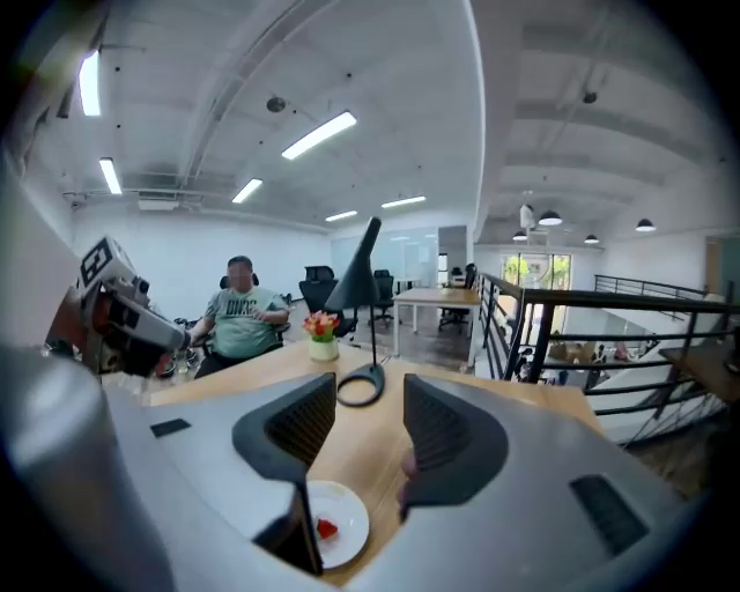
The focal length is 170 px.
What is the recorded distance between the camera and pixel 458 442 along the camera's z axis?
48 millimetres

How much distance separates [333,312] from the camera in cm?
186.9

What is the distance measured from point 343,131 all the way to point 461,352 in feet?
13.30

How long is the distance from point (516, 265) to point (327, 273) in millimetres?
6047

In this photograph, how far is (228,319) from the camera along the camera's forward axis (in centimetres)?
103.6

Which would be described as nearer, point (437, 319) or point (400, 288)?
point (437, 319)

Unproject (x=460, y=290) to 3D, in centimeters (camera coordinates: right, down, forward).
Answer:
(132.4, -2.1, 241.5)

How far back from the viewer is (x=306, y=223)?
5.72m

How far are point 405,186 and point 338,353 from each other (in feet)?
17.13

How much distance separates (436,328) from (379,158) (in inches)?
149.45

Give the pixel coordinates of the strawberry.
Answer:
[327, 527]

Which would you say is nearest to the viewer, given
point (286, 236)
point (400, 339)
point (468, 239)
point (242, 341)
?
point (242, 341)

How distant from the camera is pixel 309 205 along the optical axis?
18.732 feet

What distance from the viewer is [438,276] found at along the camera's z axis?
16.637ft

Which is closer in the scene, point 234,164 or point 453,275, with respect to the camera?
point 234,164

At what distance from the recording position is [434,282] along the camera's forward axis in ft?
16.59

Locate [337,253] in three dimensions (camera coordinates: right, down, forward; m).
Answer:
(-1.289, -1.442, 6.363)

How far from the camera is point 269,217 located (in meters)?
4.61
